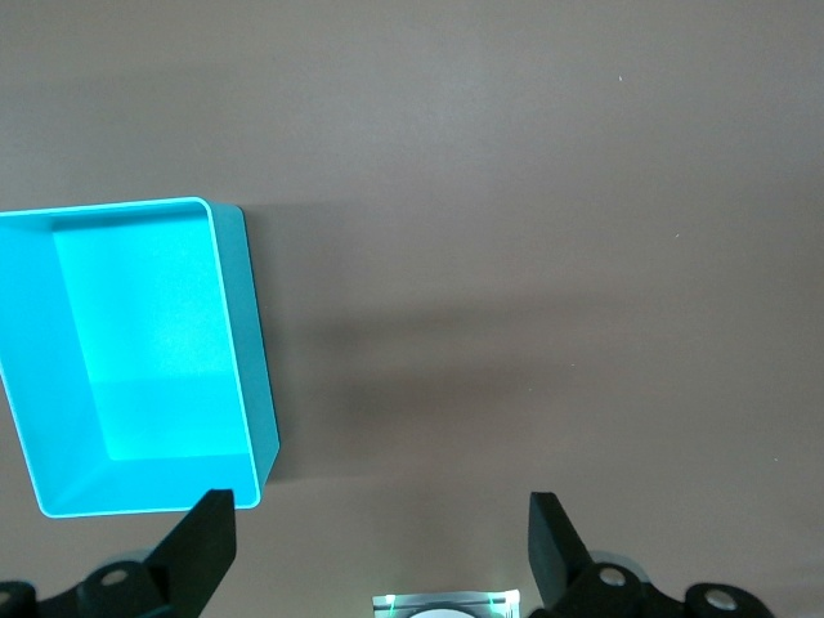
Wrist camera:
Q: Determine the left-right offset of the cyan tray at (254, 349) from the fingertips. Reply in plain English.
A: 0.166m left, roughly.
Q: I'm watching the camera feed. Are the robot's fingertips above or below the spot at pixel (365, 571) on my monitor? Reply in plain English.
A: The robot's fingertips appear above the spot at pixel (365, 571) in the 2D image.
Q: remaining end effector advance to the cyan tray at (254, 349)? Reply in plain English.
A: 0.379m along the approach axis.
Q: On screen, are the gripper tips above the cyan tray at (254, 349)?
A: No.
